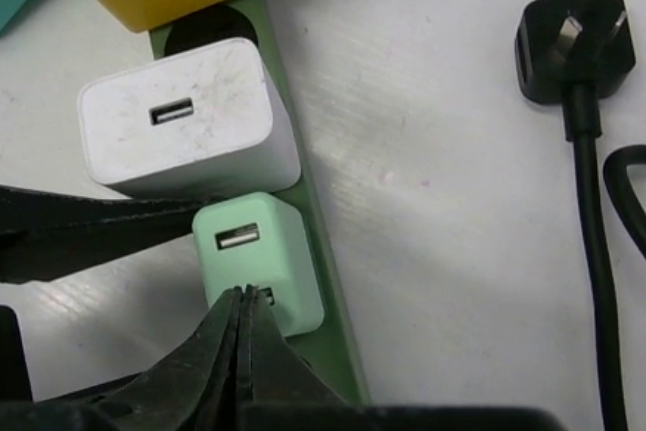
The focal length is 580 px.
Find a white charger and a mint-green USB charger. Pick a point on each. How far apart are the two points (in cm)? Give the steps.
White charger: at (195, 124), depth ≈ 15.6 cm
Mint-green USB charger: at (249, 236), depth ≈ 16.0 cm
Offset across the image ≈ 3.3 cm
Depth offset = 16.0 - 15.6 = 0.4 cm
Straight-line distance = sqrt(offset across the image^2 + depth offset^2) = sqrt(3.3^2 + 0.4^2) = 3.3 cm
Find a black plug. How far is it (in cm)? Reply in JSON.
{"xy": [574, 52], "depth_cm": 19.8}
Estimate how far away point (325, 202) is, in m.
0.234
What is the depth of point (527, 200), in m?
0.217
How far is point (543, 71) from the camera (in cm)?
20.3
